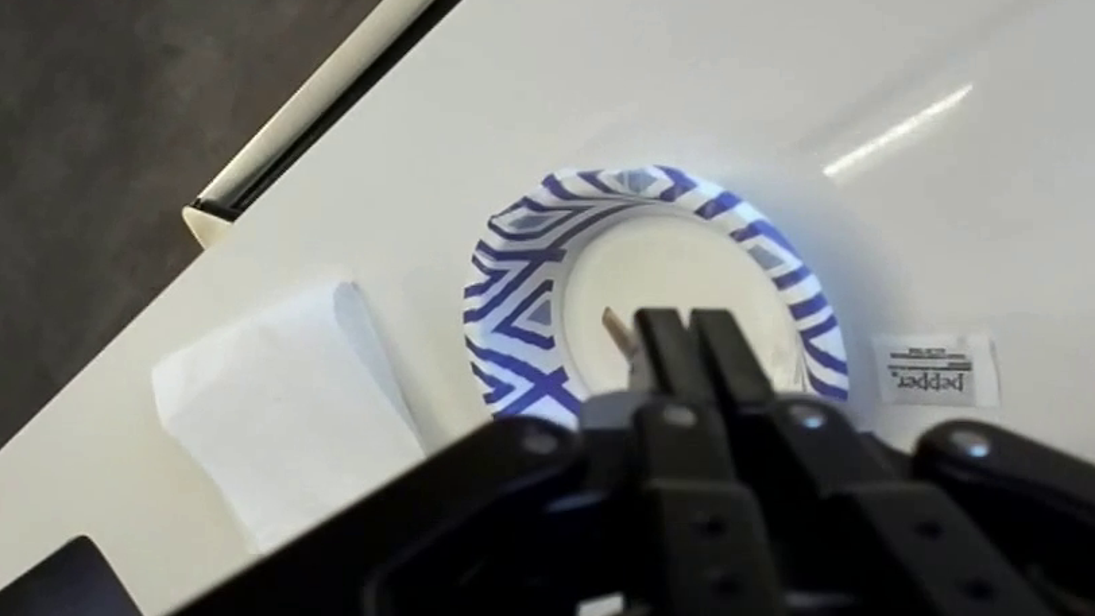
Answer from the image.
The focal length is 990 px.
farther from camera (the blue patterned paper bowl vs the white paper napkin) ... the white paper napkin
